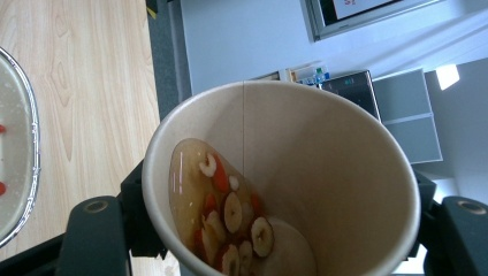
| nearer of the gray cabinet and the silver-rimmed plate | the silver-rimmed plate |
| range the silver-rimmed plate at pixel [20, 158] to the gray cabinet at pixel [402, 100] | 2.140 m |
